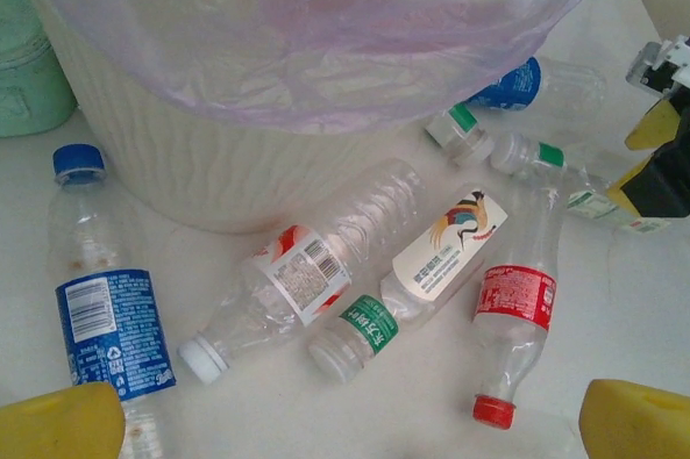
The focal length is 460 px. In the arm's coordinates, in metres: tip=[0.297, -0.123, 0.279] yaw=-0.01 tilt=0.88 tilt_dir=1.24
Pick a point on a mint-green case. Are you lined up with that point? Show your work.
Mint-green case: pixel (11, 62)
Spot straight below the gripper: (219, 410)
Gap right in the image ≈ -0.148 m
Gap up in the image ≈ 0.194 m
Image right, in the arm's axes = (cos(yaw), sin(yaw)) = (cos(-0.01), sin(-0.01)) = (1.000, -0.010)
Image up, in the arm's axes = (-sin(yaw), cos(yaw)) = (0.010, 1.000)
Move = gap right * image right + gap up * image up = -0.148 * (1.000, -0.010) + 0.194 * (0.010, 1.000) = (-0.146, 0.195) m
New position = tip + move = (0.297, -0.123) + (-0.146, 0.195) = (0.151, 0.072) m
Length of the move = sqrt((-0.146)^2 + 0.195^2) = 0.244 m
Lined up (within 0.02 m)? 0.244 >= 0.02, so no
